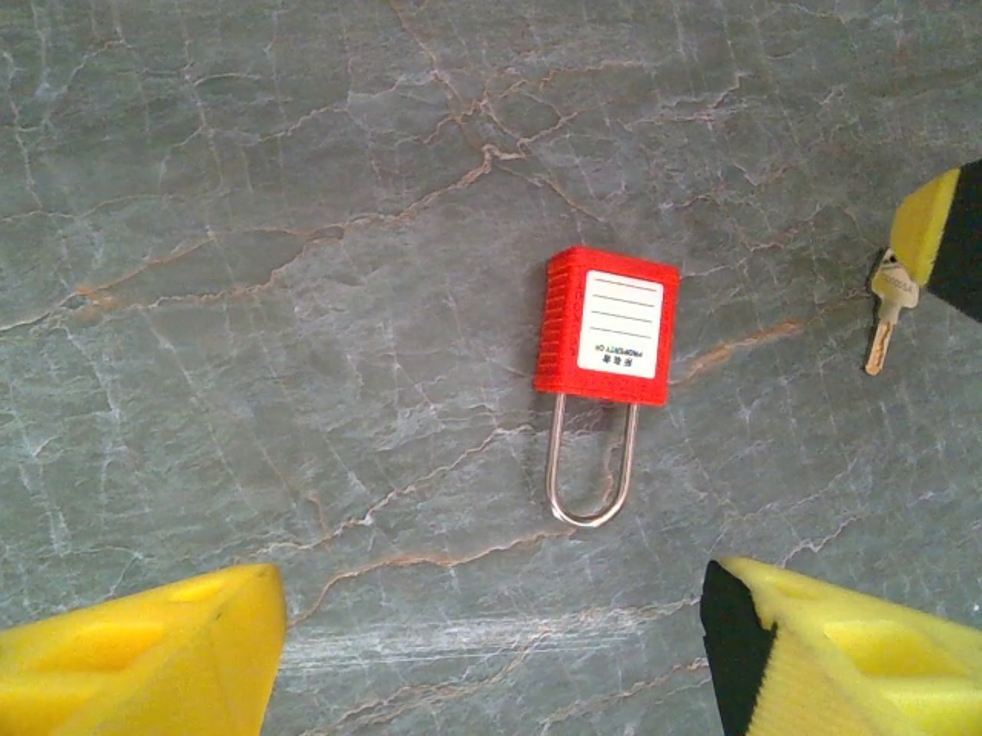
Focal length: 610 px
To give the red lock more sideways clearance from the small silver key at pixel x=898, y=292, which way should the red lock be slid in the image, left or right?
Left.
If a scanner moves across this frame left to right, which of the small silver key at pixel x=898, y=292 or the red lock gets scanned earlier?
The red lock.
